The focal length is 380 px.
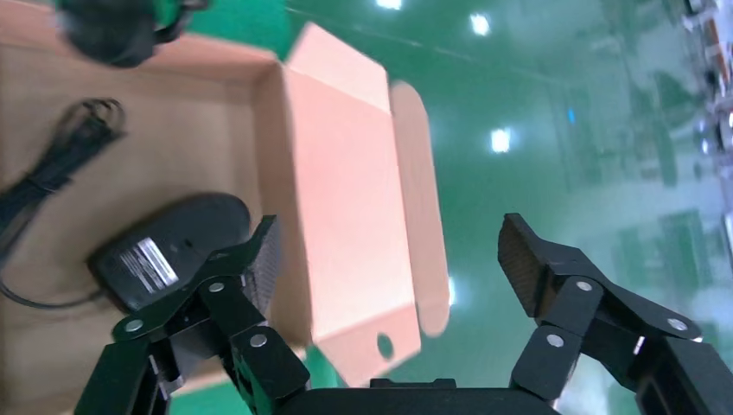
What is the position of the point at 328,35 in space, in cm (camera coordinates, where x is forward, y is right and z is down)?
(34.7, -3.8, -16.2)

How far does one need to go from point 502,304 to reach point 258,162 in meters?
0.37

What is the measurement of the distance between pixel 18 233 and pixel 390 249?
289 millimetres

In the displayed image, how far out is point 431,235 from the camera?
1.483ft

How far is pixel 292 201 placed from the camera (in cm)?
30.5

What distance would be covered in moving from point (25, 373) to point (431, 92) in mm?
473

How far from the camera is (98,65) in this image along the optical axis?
26.7 centimetres

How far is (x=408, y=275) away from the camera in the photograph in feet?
1.35

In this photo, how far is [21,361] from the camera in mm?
219

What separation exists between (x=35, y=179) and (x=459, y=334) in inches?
16.48

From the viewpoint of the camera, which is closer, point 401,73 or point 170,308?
point 170,308

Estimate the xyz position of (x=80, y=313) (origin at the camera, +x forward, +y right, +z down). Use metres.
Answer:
(0.239, -0.185, 0.065)

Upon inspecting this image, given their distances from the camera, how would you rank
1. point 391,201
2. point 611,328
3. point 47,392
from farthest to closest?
1. point 391,201
2. point 47,392
3. point 611,328

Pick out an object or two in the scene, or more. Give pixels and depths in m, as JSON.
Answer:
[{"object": "mouse", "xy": [168, 251], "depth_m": 0.239}, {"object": "raised lid", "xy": [346, 191], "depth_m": 0.353}]

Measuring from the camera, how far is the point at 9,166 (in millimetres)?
229

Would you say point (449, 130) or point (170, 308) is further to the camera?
point (449, 130)

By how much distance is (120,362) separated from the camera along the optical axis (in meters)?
0.08

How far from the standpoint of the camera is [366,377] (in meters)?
0.31
